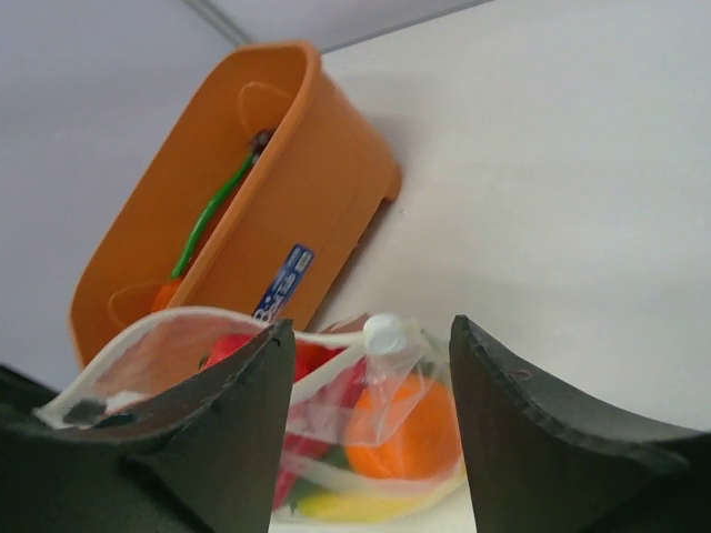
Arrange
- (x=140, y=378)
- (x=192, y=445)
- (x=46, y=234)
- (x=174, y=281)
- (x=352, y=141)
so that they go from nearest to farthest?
(x=192, y=445)
(x=140, y=378)
(x=352, y=141)
(x=174, y=281)
(x=46, y=234)

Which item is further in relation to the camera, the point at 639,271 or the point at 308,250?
the point at 308,250

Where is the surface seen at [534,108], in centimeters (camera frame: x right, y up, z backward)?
(17.5, 15.4, -45.9)

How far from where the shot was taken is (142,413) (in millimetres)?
79

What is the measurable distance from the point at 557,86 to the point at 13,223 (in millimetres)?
773

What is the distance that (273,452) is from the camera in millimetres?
118

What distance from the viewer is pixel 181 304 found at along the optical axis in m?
0.399

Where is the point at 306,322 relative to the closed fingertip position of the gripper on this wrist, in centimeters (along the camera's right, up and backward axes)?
(-5.6, -4.0, -35.4)

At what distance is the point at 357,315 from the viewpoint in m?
0.497

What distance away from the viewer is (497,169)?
45.6 cm

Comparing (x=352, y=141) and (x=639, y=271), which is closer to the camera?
(x=639, y=271)

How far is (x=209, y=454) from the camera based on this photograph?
0.243 ft

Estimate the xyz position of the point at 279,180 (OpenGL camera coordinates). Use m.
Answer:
(-0.065, 0.074, -0.419)

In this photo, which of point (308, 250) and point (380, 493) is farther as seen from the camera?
point (308, 250)

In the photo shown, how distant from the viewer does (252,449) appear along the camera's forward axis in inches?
3.83

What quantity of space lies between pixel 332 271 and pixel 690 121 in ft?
1.103

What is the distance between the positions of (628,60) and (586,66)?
38 millimetres

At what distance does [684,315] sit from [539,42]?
33.2 cm

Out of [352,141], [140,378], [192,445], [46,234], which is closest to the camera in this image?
[192,445]

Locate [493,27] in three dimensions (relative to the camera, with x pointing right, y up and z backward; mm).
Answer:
(163, 281, -556)

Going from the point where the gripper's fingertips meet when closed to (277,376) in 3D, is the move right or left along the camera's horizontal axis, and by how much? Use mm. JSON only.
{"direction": "left", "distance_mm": 25}

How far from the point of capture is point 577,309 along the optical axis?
34.8 cm

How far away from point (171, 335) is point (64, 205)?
619mm

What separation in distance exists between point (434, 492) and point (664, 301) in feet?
0.650

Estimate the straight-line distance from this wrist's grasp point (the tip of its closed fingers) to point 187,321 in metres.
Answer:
0.171

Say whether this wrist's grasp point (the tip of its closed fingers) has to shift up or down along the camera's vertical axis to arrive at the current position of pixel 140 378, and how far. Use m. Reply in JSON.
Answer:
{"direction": "down", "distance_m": 0.046}

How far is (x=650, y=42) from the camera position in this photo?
0.403 m
